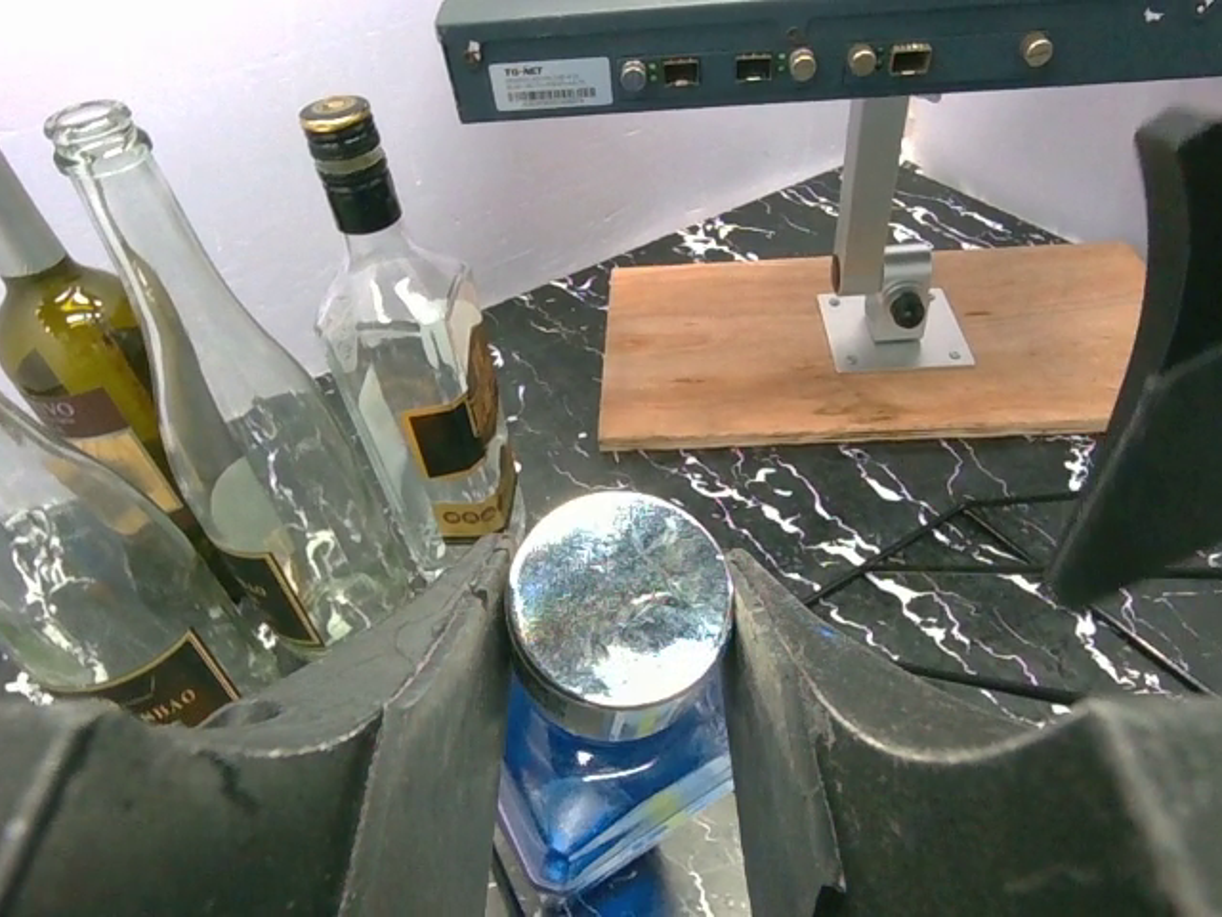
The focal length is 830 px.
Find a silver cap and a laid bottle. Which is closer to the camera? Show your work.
Silver cap: pixel (619, 574), depth ≈ 12.7 cm
Laid bottle: pixel (96, 600), depth ≈ 33.0 cm
Depths: 12.7 < 33.0
Closer: silver cap
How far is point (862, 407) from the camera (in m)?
0.573
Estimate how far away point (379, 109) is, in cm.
58.9
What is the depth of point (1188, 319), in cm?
18.2
